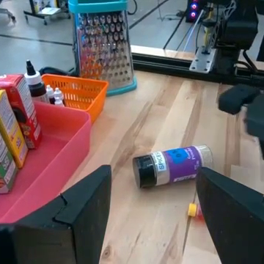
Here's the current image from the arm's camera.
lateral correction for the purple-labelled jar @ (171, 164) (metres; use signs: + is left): -0.042
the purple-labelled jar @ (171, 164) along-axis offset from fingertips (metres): 0.197
